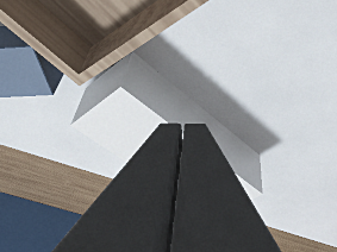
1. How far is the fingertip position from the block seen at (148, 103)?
103 millimeters
